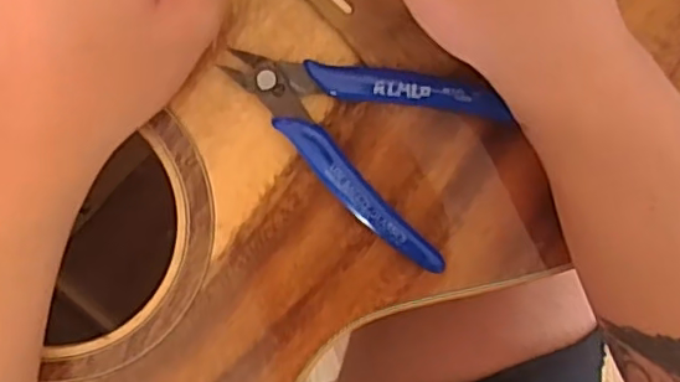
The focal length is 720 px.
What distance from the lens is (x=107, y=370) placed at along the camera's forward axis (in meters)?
0.302

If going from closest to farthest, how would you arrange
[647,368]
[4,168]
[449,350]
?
[4,168] < [647,368] < [449,350]

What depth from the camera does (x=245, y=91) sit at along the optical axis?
293mm

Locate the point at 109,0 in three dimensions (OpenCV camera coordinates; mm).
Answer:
(-72, -60, 225)

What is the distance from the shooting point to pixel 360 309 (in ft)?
1.012

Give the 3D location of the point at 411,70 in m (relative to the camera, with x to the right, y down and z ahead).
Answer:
(0.029, -0.050, 0.295)

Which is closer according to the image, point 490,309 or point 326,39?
point 326,39

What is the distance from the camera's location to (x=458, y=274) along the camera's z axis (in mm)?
312

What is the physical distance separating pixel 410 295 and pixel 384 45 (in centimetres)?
10.7

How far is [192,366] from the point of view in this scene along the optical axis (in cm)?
30.6

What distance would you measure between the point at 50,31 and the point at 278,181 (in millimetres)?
109

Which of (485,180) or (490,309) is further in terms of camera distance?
(490,309)

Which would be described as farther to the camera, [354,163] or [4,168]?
[354,163]

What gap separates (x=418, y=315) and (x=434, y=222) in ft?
0.537

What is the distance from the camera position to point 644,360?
0.283 metres

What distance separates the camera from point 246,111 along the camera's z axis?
294 millimetres

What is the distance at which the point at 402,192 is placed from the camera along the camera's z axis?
305mm

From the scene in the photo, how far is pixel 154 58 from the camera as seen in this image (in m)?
0.246

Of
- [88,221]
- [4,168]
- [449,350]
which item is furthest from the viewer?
[449,350]

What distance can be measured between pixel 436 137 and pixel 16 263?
166 mm

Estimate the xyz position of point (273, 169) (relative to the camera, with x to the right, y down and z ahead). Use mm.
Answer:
(-28, -9, 299)

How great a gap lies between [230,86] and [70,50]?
2.98 inches

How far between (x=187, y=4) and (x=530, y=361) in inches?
10.99
